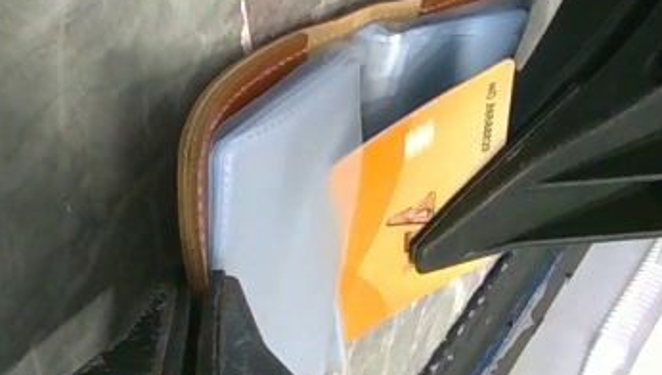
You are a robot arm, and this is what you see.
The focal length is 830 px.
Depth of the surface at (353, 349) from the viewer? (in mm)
The surface at (353, 349) sits about 267 millimeters away.
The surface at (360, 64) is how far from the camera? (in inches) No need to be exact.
The surface at (360, 64) sits about 7 inches away.
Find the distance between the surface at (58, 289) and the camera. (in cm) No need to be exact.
I'd estimate 14 centimeters.
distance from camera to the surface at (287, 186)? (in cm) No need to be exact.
It's about 16 centimeters away.
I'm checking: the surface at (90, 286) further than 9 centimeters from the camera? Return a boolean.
True
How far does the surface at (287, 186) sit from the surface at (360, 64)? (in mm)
Roughly 35 millimeters.
